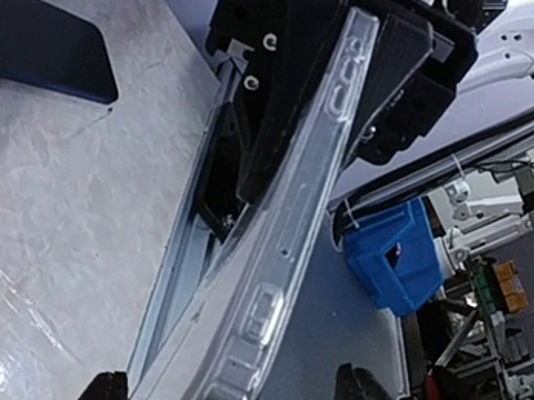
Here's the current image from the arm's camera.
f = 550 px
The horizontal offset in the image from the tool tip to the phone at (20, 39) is 13.2cm to the left.
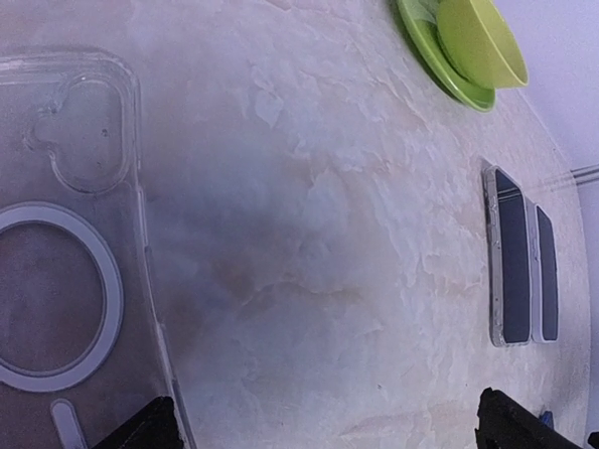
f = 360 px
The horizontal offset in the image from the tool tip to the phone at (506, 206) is 15.9cm to the right.
